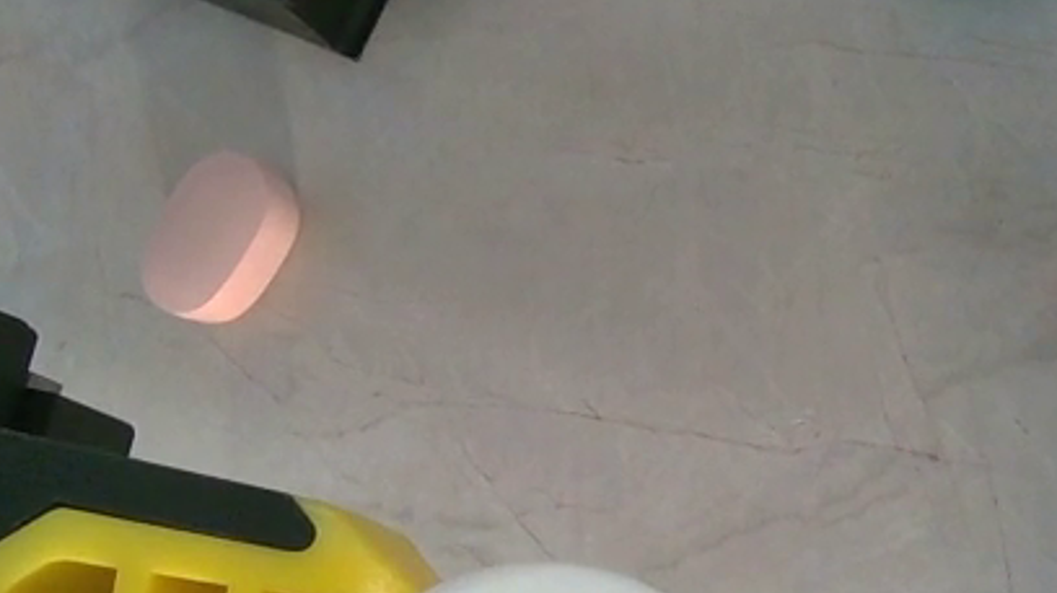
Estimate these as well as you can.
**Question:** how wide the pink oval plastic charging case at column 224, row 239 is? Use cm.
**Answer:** Around 4.3 centimetres, I'd say.

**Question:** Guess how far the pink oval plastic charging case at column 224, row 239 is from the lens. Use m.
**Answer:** I'd say 0.335 metres.

